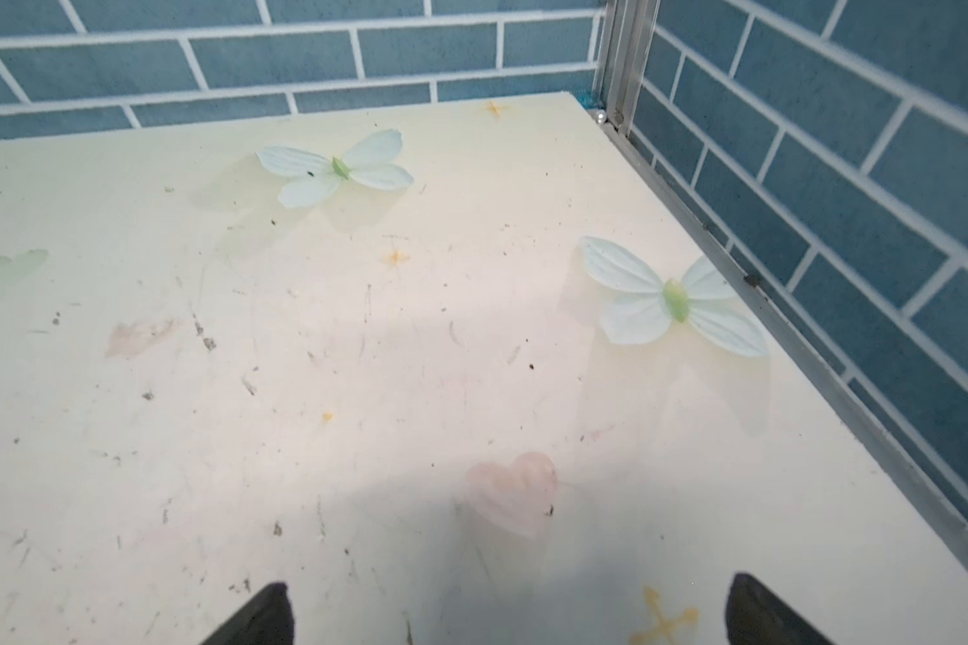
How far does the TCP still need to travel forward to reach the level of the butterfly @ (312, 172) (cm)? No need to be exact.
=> 27 centimetres
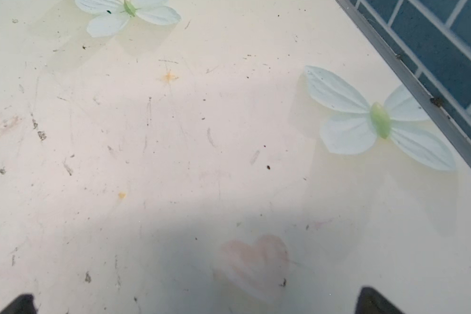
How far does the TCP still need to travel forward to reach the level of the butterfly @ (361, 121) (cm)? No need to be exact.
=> 14 centimetres
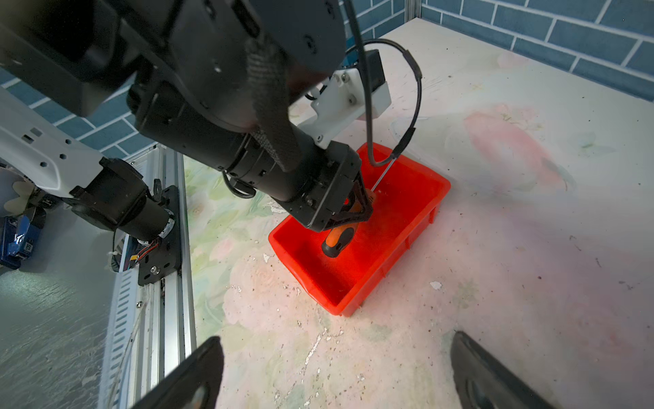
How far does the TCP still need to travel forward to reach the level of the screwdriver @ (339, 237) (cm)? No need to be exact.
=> 14 centimetres
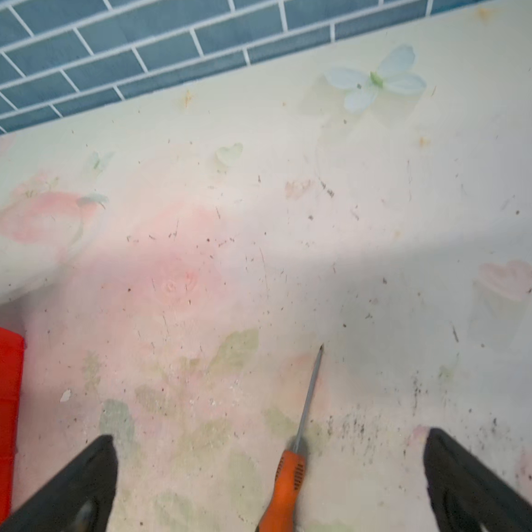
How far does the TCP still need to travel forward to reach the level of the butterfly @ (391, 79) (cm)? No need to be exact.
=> 35 centimetres
